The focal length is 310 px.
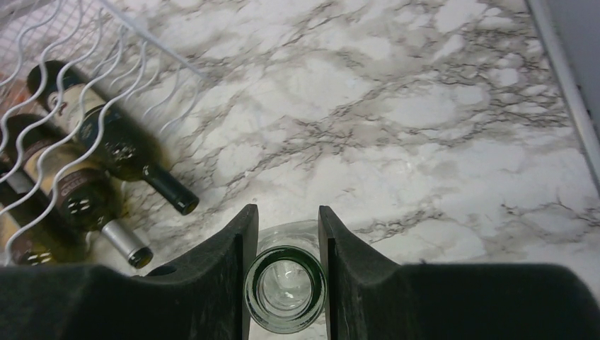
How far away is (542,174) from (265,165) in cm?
31.7

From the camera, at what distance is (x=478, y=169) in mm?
343

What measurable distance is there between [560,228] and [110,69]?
0.645m

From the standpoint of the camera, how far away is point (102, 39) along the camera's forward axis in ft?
1.642

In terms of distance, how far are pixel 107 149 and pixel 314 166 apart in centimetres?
25.9

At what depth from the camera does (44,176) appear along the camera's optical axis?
393 millimetres

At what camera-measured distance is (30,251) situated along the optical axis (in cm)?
38.7

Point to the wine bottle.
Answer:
(284, 287)

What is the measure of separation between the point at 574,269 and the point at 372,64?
1.021ft

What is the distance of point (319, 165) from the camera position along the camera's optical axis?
389mm

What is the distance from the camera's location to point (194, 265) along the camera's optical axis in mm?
77

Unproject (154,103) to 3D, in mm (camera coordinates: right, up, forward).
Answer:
(-222, 104, 461)

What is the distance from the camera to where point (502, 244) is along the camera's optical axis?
0.329 m

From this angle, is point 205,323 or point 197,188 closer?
point 205,323

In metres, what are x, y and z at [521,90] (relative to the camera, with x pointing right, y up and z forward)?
(0.247, 0.091, 0.340)

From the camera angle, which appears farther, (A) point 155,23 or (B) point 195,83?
(A) point 155,23

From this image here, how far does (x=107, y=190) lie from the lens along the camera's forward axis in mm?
412

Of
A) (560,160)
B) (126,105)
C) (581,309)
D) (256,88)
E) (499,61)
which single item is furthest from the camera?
(126,105)
